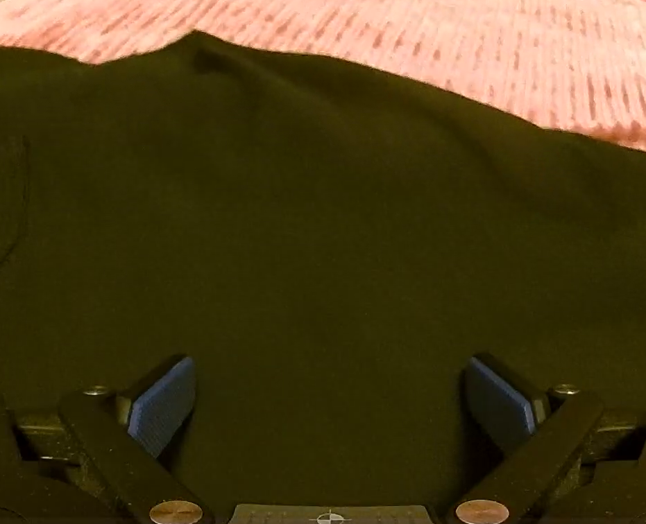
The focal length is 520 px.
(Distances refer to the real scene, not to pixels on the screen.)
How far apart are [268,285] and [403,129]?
0.093m

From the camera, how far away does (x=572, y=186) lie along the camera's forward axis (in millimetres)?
199

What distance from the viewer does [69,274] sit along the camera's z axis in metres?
0.173

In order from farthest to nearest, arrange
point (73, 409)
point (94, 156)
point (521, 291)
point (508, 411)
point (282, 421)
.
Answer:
point (94, 156)
point (521, 291)
point (282, 421)
point (508, 411)
point (73, 409)

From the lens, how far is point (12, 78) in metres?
0.239

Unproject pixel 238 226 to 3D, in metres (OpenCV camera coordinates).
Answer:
(-0.031, -0.013, 0.189)

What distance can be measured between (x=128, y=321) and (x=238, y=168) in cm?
7.7

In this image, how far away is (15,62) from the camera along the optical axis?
9.78 inches

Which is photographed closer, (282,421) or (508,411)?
(508,411)

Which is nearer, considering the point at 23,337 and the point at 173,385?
the point at 173,385

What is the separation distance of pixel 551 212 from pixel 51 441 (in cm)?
18.7

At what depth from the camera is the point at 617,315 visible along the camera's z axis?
0.165 meters

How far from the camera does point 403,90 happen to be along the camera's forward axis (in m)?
0.231

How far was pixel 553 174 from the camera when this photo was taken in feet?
0.661

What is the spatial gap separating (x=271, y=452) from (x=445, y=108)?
165mm

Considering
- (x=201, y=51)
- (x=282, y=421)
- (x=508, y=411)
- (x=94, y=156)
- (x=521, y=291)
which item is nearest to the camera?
(x=508, y=411)

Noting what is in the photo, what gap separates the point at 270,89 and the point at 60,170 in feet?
0.333

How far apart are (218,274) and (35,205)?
8.8 centimetres

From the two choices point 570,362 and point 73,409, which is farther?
point 570,362

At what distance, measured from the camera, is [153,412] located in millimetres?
107

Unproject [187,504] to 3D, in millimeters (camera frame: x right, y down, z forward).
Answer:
(-19, 34, 65)

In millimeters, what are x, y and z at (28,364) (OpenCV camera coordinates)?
(-97, 35, 149)

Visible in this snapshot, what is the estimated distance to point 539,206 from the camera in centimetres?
19.4
